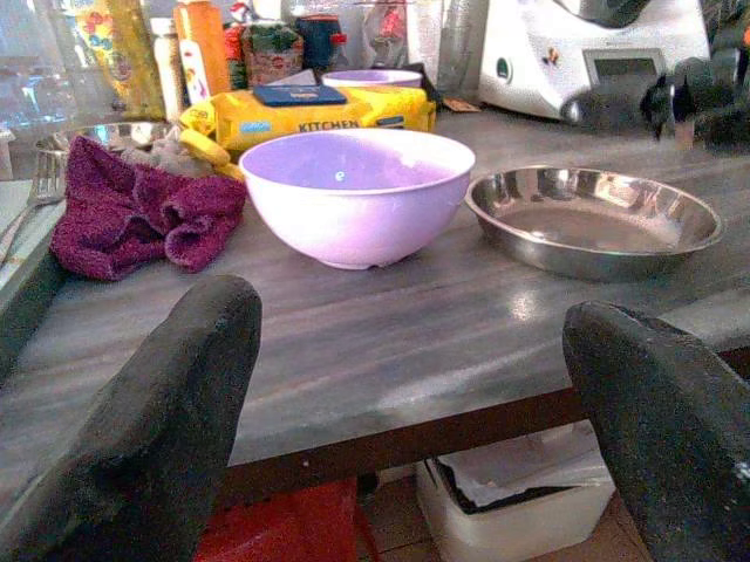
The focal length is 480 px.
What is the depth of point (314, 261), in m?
0.304
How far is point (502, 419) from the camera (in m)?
0.220
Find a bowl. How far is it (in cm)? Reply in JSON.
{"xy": [358, 194], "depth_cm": 24.0}
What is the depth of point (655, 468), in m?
0.072
